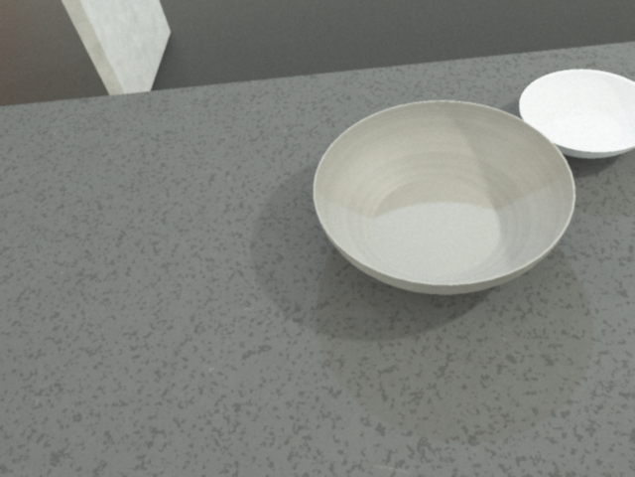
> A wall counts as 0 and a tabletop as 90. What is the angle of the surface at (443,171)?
About 59°.
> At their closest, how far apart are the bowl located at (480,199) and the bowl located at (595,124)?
About 2.2 cm.
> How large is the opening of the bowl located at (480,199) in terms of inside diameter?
About 17.7 cm.
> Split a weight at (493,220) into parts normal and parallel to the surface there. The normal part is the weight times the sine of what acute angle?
About 90°.
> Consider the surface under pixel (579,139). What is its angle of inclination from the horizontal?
About 0°.
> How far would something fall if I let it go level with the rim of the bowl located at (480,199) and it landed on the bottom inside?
About 4.8 cm.
